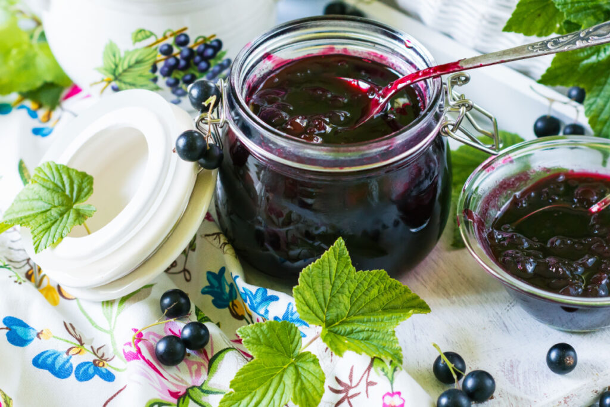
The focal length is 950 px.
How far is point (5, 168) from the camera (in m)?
0.51
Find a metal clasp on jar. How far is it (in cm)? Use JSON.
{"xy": [466, 112], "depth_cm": 41.7}
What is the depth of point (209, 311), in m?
0.46
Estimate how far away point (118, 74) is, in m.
0.52
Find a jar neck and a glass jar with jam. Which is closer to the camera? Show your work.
Jar neck: at (327, 44), depth: about 45.4 cm
Glass jar with jam: at (330, 156), depth: about 38.8 cm
Comparison: 38.8 < 45.4
Closer: glass jar with jam
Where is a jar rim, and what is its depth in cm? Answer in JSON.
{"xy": [347, 146], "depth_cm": 38.5}
